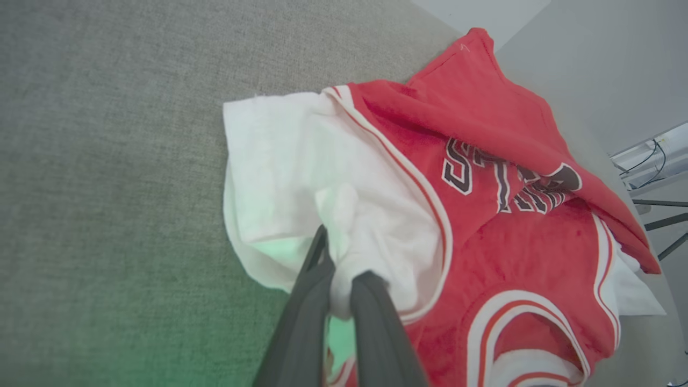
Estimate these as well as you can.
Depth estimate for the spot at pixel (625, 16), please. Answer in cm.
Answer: 61.1 centimeters
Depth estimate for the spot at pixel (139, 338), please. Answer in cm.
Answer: 8.0 centimeters
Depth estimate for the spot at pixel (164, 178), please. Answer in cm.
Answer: 9.7 centimeters
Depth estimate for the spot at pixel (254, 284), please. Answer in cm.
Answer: 9.8 centimeters
